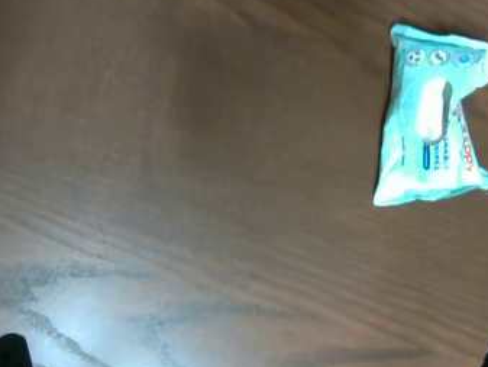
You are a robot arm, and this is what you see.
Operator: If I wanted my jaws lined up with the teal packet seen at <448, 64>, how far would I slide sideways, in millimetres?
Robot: Right 138 mm.
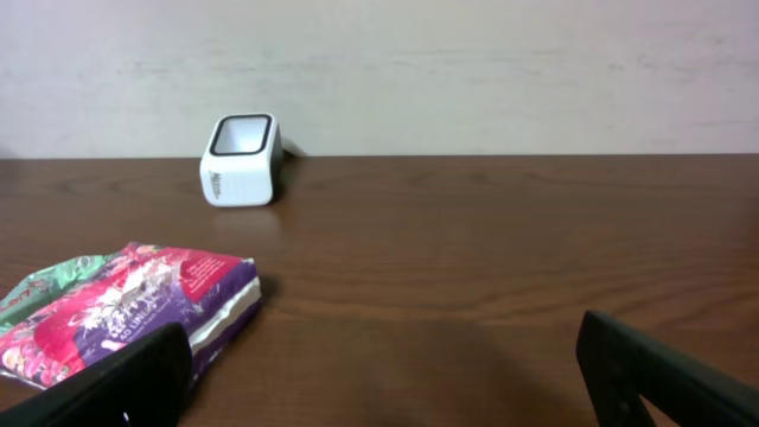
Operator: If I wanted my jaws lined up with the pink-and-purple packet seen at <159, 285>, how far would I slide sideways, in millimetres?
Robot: Left 157 mm.
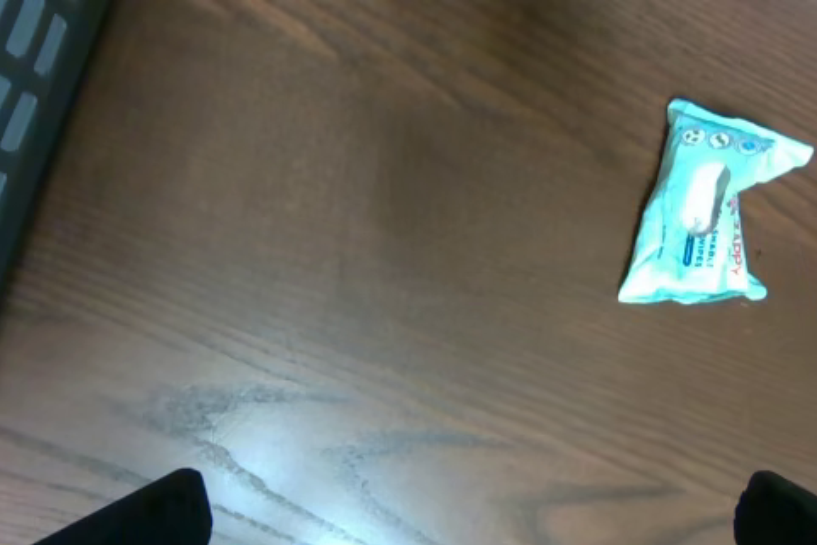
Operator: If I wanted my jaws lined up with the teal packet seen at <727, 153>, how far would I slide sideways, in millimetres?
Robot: Right 161 mm.
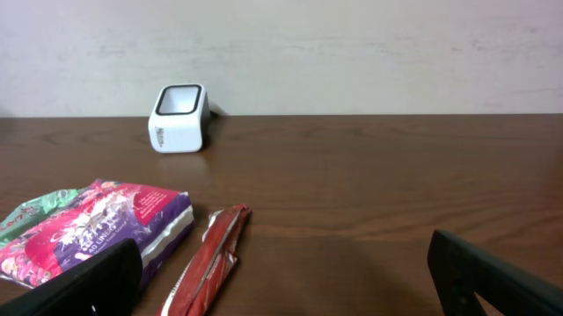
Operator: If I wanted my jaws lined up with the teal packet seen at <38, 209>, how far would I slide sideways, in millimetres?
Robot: Left 260 mm.
